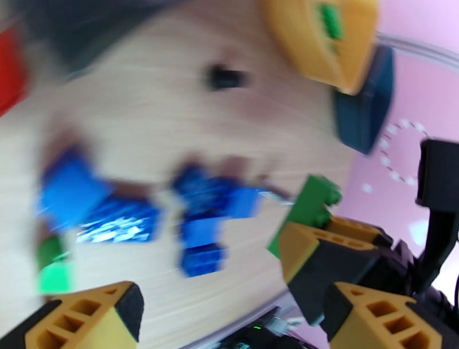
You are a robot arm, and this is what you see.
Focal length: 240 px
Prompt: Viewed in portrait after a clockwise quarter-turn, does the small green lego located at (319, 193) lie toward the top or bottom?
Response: bottom

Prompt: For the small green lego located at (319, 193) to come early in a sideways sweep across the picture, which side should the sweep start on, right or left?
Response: right

